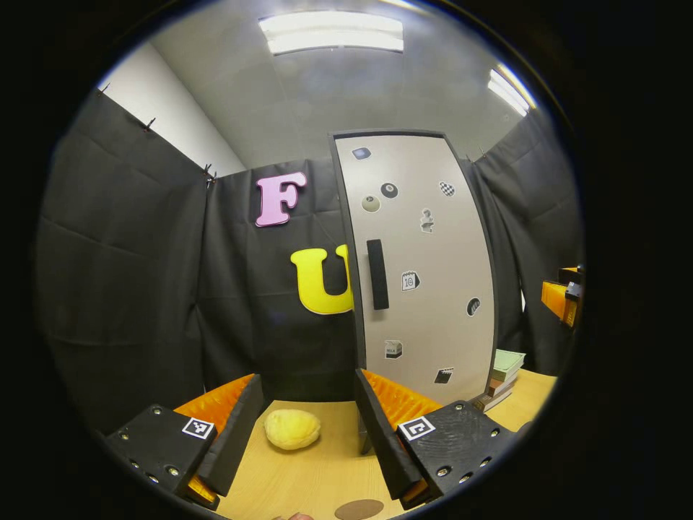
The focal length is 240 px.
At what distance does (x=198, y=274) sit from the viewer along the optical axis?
3.343 ft

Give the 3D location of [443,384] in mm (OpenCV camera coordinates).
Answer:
(275, 364, 483)

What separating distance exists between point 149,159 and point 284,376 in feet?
4.617

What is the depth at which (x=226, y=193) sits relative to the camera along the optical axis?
117.8 cm

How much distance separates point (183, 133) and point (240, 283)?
1777 mm

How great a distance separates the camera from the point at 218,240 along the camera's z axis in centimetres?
105.6

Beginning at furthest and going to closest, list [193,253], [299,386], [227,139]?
1. [227,139]
2. [193,253]
3. [299,386]

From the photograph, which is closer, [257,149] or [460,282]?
[460,282]

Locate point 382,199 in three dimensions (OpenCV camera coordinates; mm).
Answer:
(93, -169, 551)

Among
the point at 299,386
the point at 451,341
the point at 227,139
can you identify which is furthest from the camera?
the point at 227,139

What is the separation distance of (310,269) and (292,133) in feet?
7.337

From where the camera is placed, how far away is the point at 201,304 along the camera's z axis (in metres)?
0.954

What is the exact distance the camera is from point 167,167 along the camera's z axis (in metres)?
0.894

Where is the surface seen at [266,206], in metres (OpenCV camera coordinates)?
(-0.410, -0.320, 1.120)

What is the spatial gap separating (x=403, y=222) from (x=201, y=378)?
3.774ft

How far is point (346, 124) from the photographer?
2186mm

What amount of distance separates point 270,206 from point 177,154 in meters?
0.753

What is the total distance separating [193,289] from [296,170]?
37.19 inches

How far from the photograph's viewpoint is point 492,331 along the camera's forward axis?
500mm

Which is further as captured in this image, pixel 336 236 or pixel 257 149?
pixel 257 149

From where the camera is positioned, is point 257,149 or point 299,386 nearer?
point 299,386

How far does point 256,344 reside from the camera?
0.880 meters

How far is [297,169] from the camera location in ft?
3.982
